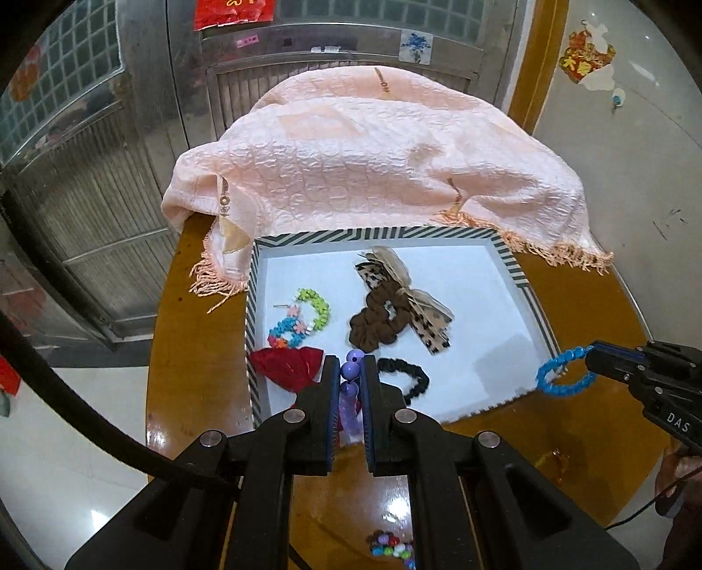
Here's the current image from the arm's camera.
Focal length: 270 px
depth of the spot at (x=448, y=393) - 9.8 in
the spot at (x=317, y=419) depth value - 3.2 in
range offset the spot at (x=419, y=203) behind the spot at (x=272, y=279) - 3.4 in
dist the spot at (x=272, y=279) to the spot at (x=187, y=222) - 8.4 in
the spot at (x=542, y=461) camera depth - 7.9 in
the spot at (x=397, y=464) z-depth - 2.6 in
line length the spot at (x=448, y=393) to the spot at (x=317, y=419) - 8.2 in
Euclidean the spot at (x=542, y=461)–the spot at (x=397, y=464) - 11.1 in
